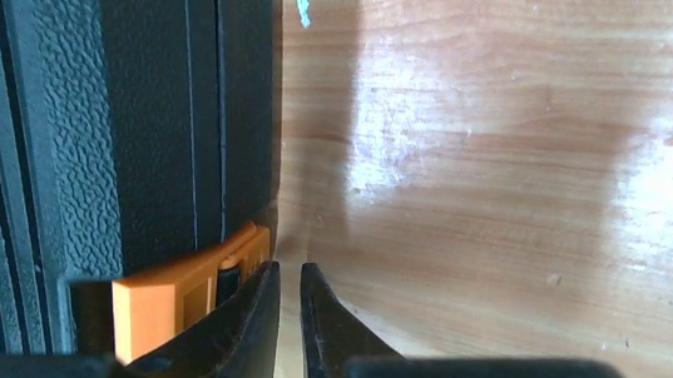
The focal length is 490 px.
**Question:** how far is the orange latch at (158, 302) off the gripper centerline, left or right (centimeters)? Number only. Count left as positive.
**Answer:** 2.7

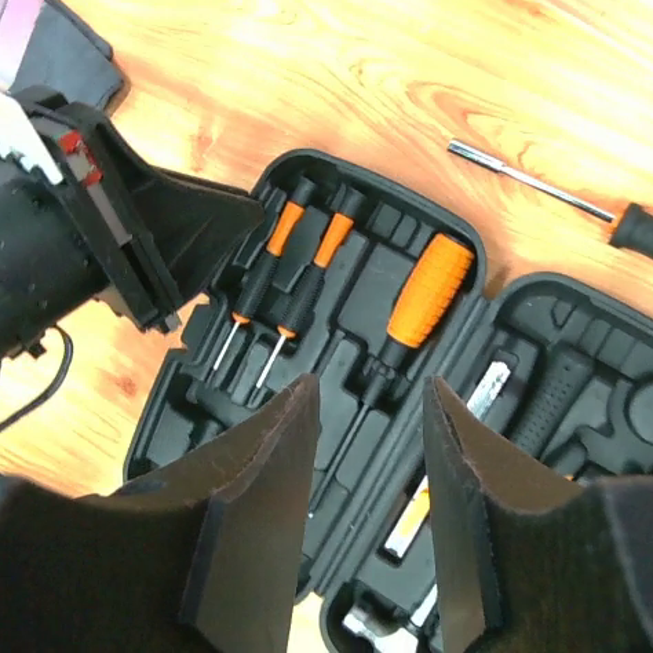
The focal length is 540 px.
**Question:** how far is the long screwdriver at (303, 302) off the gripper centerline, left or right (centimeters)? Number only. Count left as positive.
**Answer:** 4.5

